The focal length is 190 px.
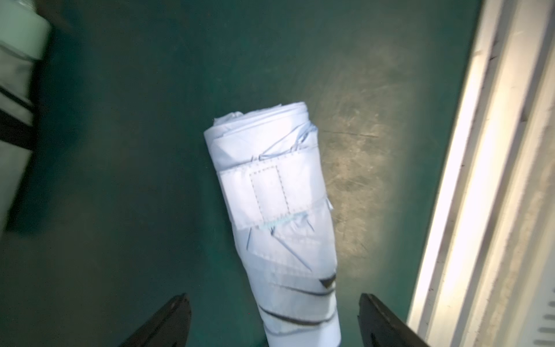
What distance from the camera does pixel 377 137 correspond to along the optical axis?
0.13 meters

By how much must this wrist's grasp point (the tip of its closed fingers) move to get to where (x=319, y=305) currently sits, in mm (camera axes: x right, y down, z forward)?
(26, 17, 20)

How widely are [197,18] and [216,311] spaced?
0.644 ft

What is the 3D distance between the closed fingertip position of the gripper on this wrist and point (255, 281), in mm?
22

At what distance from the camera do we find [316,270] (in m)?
0.11

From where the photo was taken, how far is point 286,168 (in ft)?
0.32

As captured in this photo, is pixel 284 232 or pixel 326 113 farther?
pixel 326 113

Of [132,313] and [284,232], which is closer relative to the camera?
[284,232]

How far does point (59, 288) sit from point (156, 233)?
9.6 cm

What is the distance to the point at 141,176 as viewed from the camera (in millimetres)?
139

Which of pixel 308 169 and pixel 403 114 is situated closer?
pixel 308 169

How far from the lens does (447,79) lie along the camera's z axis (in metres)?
0.12

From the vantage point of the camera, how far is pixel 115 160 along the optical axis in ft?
0.45

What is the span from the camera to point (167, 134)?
13.3 centimetres

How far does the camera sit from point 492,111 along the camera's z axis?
12.7 cm

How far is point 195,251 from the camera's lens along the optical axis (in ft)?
0.49

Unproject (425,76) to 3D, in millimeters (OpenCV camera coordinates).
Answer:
(97, -64, 124)

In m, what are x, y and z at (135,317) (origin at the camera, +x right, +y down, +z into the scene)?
(-0.115, 0.104, 0.159)

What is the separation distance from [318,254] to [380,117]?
9.3 centimetres

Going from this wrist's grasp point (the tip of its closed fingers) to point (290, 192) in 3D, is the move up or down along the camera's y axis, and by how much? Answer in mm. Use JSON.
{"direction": "up", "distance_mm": 46}

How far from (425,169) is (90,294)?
0.27 m

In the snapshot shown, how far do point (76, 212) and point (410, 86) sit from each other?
0.25m

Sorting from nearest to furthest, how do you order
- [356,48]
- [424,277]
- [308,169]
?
[308,169], [356,48], [424,277]

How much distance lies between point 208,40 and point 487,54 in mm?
175

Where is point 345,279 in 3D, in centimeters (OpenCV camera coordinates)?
(5.5, 7.0, 15.0)

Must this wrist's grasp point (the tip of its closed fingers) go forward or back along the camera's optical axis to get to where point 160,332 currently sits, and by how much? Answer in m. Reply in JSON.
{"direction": "back", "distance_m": 0.026}

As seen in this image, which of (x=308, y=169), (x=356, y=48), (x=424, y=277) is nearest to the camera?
(x=308, y=169)
